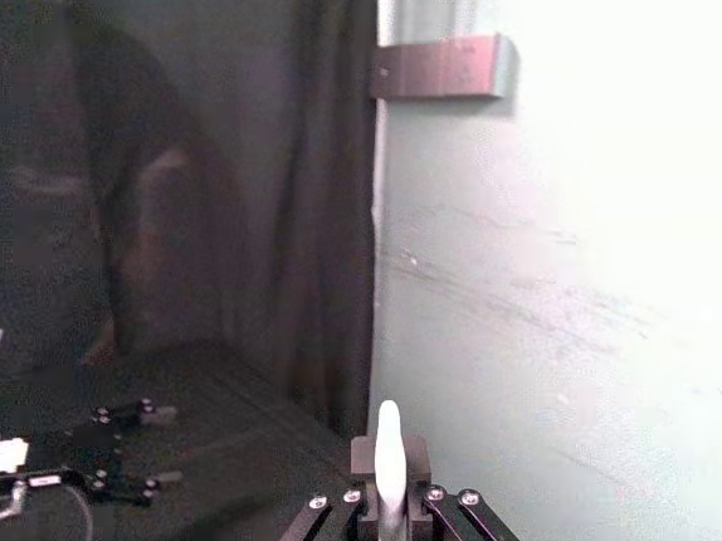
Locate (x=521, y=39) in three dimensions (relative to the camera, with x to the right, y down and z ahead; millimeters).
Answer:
(237, -342, 730)

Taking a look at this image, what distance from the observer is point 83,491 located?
1.445 ft

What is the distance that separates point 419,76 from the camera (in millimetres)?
833

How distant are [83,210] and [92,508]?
47.5 cm

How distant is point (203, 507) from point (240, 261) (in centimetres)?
50.1

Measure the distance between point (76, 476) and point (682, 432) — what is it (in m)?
0.71

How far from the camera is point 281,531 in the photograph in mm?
530

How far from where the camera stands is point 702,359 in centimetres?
62.0

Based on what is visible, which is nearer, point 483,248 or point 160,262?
point 483,248

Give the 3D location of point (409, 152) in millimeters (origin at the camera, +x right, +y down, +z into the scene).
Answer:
(90, -220, 927)

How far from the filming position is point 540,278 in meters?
0.77

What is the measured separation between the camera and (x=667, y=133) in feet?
2.00

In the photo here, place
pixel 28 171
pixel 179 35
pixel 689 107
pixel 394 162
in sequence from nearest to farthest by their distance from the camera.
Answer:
pixel 689 107 < pixel 28 171 < pixel 179 35 < pixel 394 162

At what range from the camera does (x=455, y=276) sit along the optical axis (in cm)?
88.7

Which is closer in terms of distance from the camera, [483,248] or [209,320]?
[483,248]

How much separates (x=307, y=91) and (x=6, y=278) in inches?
23.30

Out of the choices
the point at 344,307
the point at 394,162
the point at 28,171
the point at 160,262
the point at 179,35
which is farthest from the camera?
the point at 344,307

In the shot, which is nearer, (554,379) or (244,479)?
(244,479)

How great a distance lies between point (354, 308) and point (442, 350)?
0.653 feet

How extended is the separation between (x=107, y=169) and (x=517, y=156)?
0.66 meters

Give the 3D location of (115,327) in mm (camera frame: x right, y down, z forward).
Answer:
(-449, 104, 895)

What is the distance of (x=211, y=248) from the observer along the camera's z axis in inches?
36.82

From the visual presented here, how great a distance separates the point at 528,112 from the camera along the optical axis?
0.74 m
